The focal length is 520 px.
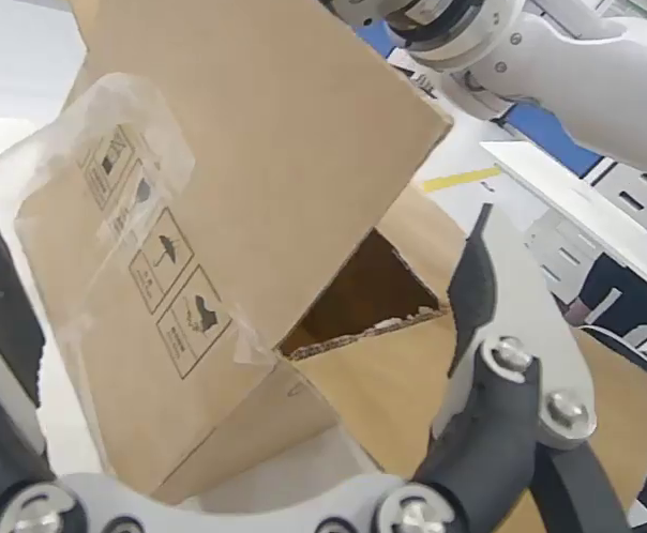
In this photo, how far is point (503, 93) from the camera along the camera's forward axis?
0.352m

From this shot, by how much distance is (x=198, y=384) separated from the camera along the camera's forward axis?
0.795 ft

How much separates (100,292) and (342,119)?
0.637 ft

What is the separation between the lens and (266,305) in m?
0.212

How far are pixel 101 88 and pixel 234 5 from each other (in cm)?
11.8

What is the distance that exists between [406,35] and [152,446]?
0.898ft

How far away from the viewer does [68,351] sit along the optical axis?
0.322 metres

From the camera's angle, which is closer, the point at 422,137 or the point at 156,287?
the point at 422,137

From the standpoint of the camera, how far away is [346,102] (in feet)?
0.564

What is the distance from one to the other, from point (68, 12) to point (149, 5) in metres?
2.402

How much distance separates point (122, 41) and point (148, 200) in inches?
3.61

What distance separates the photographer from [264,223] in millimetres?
206

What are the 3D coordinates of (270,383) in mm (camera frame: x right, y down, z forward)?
(-23, 51, 232)

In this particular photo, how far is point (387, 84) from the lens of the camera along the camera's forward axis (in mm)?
160

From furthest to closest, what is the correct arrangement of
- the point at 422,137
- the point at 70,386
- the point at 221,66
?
1. the point at 70,386
2. the point at 221,66
3. the point at 422,137

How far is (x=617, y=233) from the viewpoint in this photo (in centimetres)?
169.3

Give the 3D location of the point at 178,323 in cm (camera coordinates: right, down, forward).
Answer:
(-7.0, 2.9, 25.0)

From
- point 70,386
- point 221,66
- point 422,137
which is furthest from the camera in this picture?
point 70,386

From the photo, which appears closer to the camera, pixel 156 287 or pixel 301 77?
pixel 301 77

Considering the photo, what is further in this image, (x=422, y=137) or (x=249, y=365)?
(x=249, y=365)

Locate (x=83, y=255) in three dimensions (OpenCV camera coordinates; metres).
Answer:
(-0.149, -0.005, 0.304)

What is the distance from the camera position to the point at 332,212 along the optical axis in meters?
0.185

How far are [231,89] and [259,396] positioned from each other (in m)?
0.136
